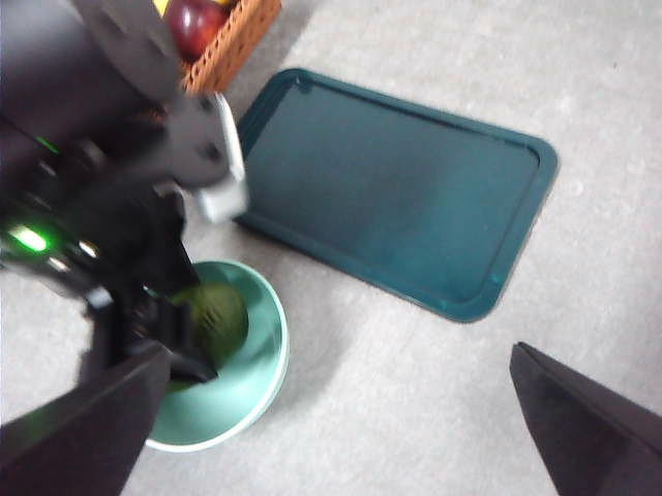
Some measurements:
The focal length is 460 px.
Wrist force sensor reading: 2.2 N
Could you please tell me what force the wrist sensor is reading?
The wrist force sensor is reading 2.2 N.

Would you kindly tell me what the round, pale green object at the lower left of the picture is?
It is a bowl.

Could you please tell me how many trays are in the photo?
There is one tray in the photo.

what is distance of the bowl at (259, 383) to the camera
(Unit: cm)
Around 33.2 cm

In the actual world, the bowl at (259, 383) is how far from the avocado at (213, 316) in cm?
Around 7.4 cm

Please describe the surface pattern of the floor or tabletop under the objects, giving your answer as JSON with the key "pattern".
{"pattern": "mottled grey"}

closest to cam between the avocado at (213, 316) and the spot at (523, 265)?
The avocado at (213, 316)

